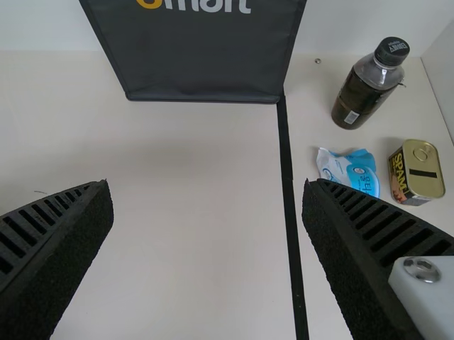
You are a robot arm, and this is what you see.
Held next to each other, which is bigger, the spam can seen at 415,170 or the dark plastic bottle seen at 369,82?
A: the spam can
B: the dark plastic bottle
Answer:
B
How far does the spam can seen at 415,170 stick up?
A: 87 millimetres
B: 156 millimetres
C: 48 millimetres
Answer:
C
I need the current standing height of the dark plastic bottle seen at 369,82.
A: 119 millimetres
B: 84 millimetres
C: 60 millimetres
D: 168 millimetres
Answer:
D
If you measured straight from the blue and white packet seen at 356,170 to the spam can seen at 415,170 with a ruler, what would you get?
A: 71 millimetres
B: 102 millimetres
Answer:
B
